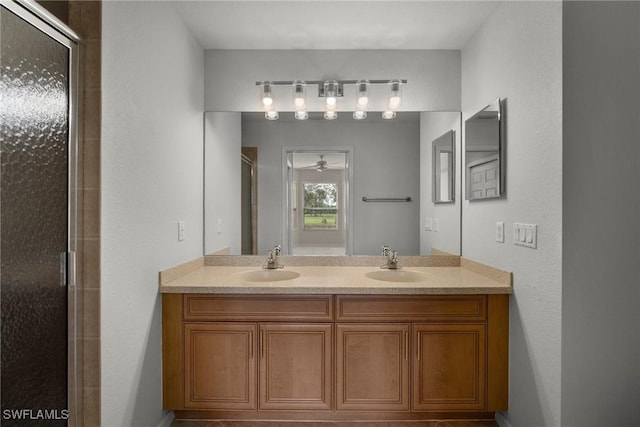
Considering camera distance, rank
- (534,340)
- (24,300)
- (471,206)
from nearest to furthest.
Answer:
(24,300)
(534,340)
(471,206)

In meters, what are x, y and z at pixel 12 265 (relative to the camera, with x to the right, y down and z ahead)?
(-0.99, 0.17, 1.25)

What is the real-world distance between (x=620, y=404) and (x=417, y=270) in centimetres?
126

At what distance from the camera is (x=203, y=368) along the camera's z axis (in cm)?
210

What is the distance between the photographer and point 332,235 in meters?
2.76

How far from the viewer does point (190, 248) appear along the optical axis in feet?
8.07

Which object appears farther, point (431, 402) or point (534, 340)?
point (431, 402)

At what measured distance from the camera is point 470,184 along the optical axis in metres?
2.49

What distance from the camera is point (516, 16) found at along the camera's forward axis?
1.92 m

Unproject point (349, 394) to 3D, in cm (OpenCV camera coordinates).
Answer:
(16, 99, 210)

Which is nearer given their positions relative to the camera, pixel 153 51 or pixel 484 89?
pixel 153 51

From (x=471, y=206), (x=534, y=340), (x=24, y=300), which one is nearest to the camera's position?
(x=24, y=300)

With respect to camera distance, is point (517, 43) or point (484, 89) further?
point (484, 89)

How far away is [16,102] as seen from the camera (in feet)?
4.08

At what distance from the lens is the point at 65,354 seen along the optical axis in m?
1.48

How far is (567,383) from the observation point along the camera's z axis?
1552 mm

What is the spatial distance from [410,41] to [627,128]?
1.45 metres

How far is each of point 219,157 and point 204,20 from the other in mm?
874

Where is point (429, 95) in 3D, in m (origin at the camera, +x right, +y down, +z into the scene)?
(0.77, -0.83, 2.71)

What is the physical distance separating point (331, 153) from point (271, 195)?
0.53 metres

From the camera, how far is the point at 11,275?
1.24 meters

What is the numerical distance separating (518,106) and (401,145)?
37.9 inches

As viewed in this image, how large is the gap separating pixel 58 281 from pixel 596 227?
82.7 inches
